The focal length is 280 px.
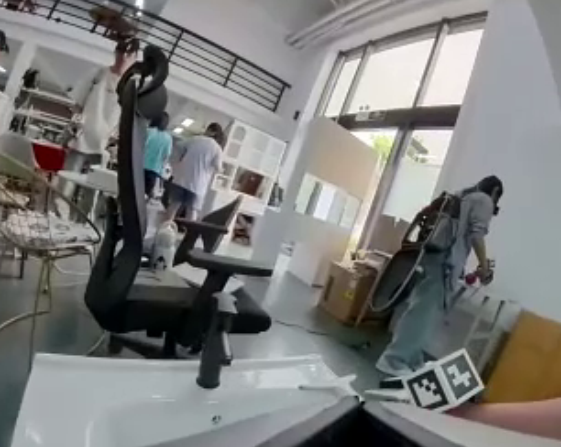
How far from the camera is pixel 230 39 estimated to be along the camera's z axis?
5548mm

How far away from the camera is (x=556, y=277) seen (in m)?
1.43

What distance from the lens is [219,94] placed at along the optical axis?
5.65m

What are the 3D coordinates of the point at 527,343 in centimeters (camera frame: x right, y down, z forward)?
(184.9, 88.9, 143.3)

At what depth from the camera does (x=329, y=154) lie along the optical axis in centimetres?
303.8

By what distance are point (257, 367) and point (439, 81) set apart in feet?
13.80

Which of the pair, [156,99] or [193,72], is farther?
[193,72]

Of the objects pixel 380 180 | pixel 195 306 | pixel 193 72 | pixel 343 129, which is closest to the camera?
pixel 195 306

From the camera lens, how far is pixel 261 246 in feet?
11.11

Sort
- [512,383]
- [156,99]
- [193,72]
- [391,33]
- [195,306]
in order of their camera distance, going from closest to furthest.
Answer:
[195,306] < [156,99] < [512,383] < [391,33] < [193,72]

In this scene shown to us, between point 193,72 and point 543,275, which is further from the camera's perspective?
point 193,72

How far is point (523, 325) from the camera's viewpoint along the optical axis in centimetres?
150.4

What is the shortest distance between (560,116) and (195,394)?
10.257 ft

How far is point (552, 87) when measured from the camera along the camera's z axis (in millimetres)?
1725

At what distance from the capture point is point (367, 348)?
1.90 metres

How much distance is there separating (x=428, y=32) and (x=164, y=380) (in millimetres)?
5315

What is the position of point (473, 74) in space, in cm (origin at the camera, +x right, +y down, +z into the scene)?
(204.6, -180.6, 250.8)

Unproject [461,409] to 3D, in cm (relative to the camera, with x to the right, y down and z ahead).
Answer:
(22.9, 24.6, 26.1)

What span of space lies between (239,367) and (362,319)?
206.9cm

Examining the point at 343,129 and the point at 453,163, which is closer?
the point at 453,163

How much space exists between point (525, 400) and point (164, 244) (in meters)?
2.56

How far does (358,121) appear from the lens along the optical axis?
437.9cm

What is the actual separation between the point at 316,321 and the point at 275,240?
114.6 centimetres
